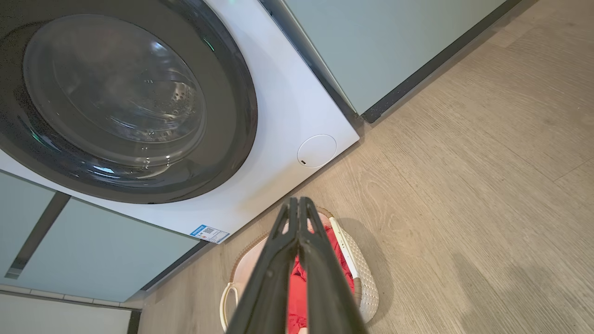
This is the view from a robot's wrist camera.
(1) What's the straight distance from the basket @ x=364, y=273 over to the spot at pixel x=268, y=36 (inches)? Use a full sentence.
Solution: In the real scene, the basket @ x=364, y=273 and the spot at pixel x=268, y=36 are separated by 17.7 inches, point to point.
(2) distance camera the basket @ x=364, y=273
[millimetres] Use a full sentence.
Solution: The z-distance from the camera to the basket @ x=364, y=273 is 377 millimetres.
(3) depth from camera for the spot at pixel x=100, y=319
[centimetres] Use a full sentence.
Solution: Relative to the camera, the spot at pixel x=100, y=319 sits at a depth of 87.6 centimetres.
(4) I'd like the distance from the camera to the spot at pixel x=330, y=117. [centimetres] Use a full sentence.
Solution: The estimated depth of the spot at pixel x=330, y=117 from the camera is 56.6 centimetres.
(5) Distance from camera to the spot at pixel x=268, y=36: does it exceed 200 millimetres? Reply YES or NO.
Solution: YES
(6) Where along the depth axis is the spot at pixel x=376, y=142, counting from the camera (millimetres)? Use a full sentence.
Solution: The distance between the lens and the spot at pixel x=376, y=142 is 633 millimetres.
